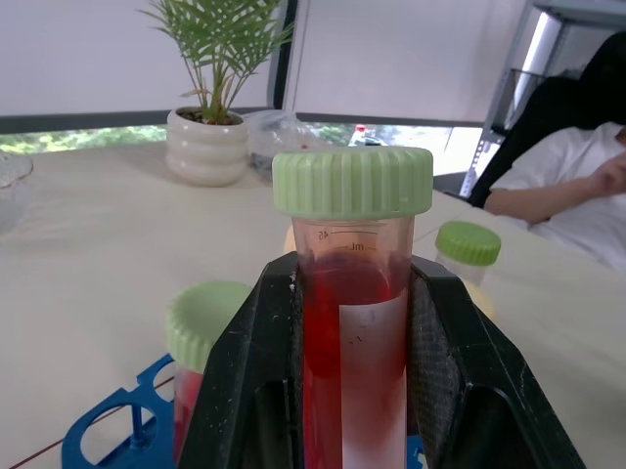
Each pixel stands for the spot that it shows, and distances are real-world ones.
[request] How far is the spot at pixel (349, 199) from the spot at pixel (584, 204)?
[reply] 0.991 m
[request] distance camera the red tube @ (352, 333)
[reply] 0.080 m
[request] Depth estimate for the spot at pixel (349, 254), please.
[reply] 0.078 m
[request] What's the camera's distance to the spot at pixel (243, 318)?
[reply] 0.072 m
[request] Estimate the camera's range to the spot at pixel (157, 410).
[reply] 0.163 m
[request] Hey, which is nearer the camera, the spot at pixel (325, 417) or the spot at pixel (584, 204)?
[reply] The spot at pixel (325, 417)
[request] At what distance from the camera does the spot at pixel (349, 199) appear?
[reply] 0.070 m
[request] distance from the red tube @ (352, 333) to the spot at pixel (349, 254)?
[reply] 0.017 m
